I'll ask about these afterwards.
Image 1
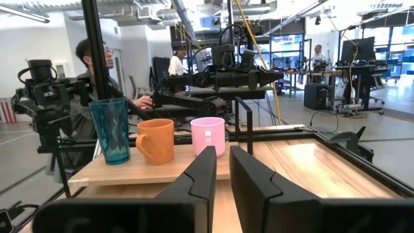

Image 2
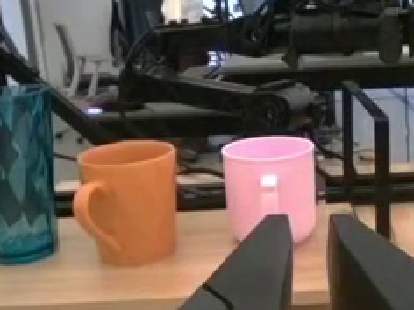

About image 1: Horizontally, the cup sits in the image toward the left.
